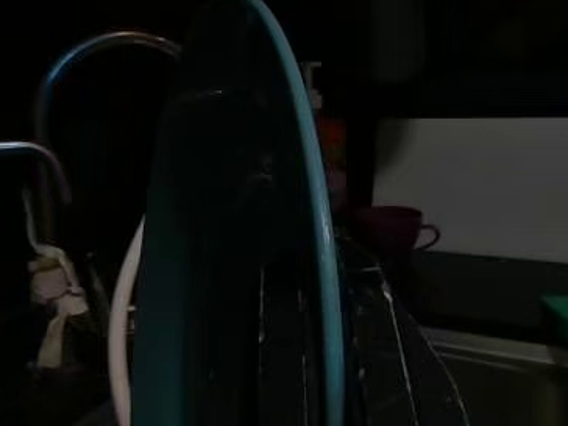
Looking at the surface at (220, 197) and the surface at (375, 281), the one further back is the surface at (220, 197).
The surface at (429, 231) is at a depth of 90 cm.
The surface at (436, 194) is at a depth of 90 cm.
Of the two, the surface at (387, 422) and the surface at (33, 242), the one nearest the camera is the surface at (387, 422).
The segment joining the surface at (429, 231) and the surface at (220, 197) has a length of 75 cm.
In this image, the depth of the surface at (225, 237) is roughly 18 cm.
